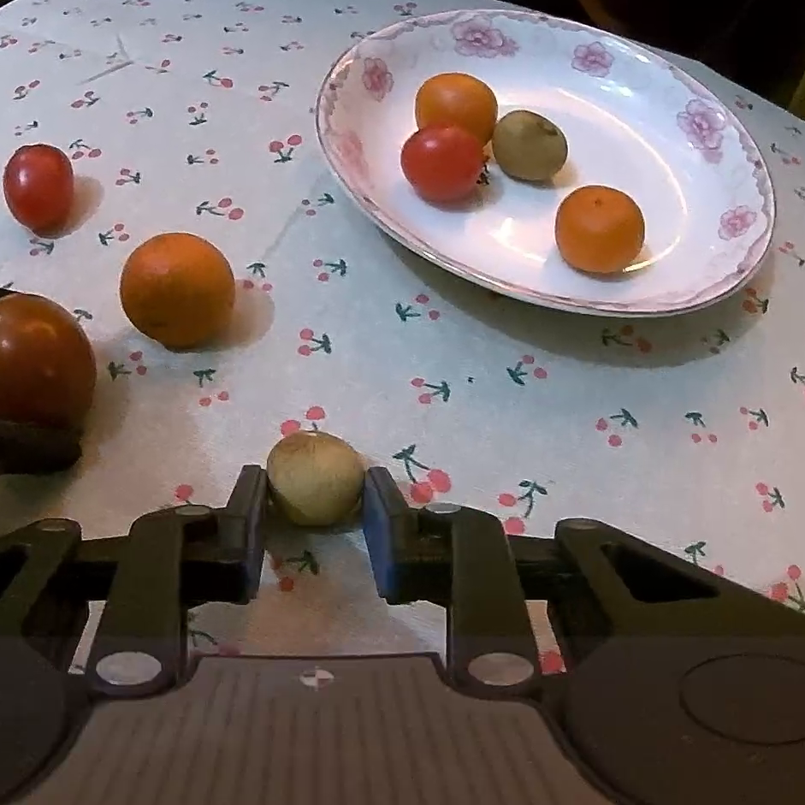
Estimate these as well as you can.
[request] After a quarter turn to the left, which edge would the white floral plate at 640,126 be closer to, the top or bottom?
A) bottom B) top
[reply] B
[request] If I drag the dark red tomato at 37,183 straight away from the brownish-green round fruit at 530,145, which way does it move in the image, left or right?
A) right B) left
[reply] B
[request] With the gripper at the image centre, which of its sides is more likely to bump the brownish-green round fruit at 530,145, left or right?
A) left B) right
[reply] B
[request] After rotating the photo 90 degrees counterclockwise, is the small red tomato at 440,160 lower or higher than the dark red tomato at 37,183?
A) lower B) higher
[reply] B
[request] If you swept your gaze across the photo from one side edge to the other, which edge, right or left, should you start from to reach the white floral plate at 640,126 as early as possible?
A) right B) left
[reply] A
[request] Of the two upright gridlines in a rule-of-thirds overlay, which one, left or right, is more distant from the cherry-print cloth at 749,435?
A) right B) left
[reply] B
